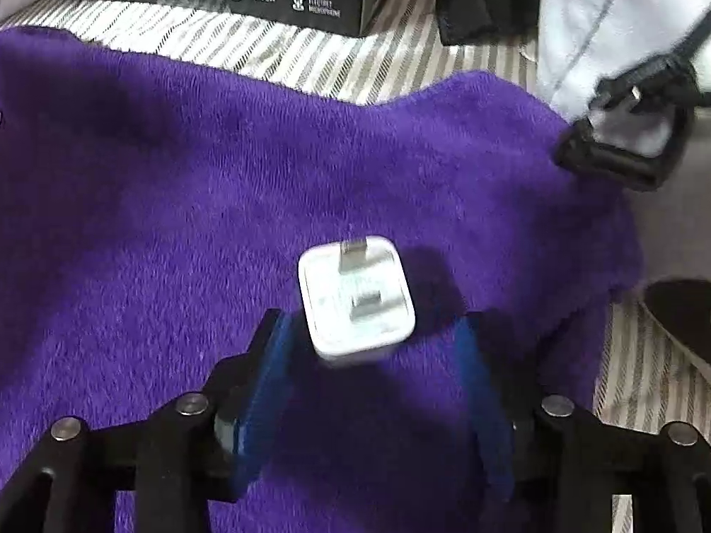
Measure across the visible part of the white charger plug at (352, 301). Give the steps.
Physical span: about 2.6 cm
Endpoints: (304, 310), (409, 291)
Apparent span = sqrt((409 - 304)^2 + (310 - 291)^2) = 107 px
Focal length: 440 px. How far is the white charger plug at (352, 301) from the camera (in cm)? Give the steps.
Distance from the camera = focal length * physical span / apparent span = 440 * 2.6 / 107 = 10.7 cm
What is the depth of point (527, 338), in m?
0.113
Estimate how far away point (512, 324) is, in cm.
11.9
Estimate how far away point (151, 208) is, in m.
0.139
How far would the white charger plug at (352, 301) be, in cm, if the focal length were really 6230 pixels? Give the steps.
Distance from the camera = focal length * physical span / apparent span = 6230 * 2.6 / 107 = 151.4 cm
